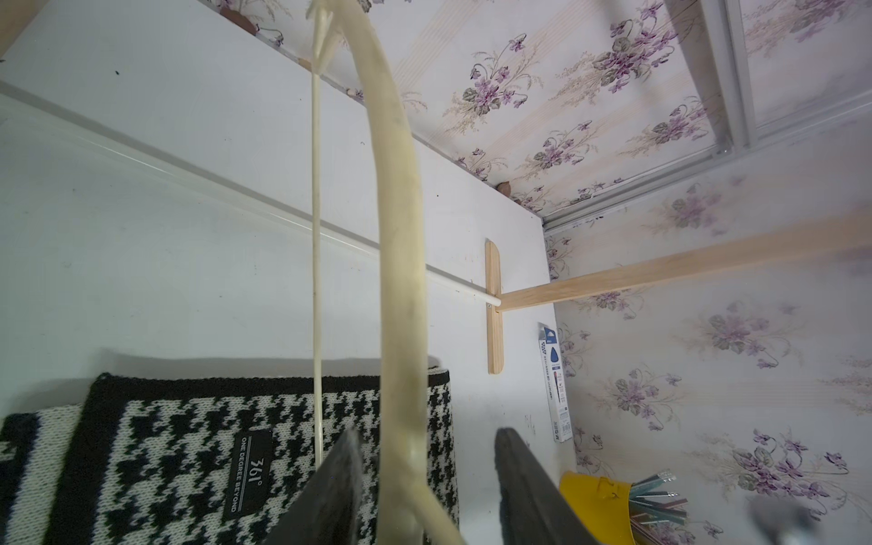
- If I want the fingers aimed exactly at the black-and-white houndstooth scarf at 146,466, how do I shift them without going forward? Report lengths in centimetres. Round it.
= 19 to the left and 12 down
- Along the tool's pointing axis, how far past the tip is the black-and-white houndstooth scarf at 146,466? Report lengths in centimetres. Round it. Number only.
= 7
